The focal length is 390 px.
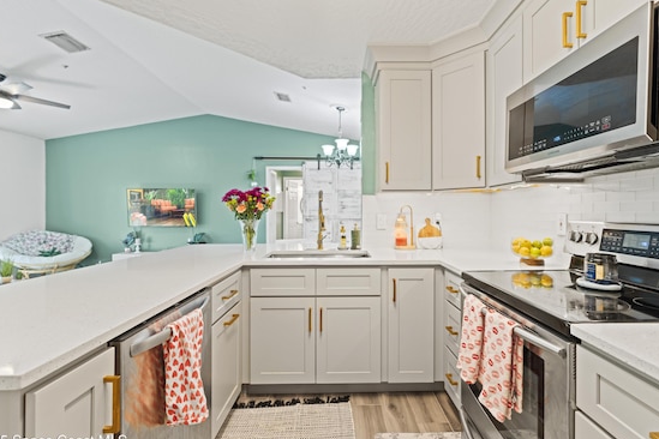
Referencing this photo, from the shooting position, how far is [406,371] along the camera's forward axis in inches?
97.3

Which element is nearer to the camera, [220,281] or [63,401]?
[63,401]

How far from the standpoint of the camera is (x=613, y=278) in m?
1.38

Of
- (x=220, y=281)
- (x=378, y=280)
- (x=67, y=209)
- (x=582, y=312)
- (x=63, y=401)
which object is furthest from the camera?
(x=67, y=209)

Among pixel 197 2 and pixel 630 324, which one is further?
pixel 197 2

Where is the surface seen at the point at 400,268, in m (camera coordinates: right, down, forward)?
(0.44, 0.30, 2.44)

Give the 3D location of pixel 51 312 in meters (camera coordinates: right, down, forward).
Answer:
(-0.81, 0.27, 1.19)

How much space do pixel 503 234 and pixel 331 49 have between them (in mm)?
1808

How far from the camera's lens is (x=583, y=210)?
6.12ft

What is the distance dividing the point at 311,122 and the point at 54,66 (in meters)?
3.35

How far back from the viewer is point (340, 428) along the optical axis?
215cm

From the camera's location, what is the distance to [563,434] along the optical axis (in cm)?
102

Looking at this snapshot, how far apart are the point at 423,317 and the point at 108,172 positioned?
6.99 m

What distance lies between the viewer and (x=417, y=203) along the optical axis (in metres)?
2.98

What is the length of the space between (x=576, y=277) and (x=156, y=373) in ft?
5.40

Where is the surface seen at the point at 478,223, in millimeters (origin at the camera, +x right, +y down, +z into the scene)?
(1130, 30, 2927)

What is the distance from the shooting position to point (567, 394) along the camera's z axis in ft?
3.31

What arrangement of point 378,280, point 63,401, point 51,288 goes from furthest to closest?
point 378,280
point 51,288
point 63,401

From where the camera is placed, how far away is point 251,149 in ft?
23.6

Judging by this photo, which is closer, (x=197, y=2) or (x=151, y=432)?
(x=151, y=432)

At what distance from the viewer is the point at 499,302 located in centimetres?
143

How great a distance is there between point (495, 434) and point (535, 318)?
580 millimetres

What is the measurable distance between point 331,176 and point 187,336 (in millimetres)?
5181
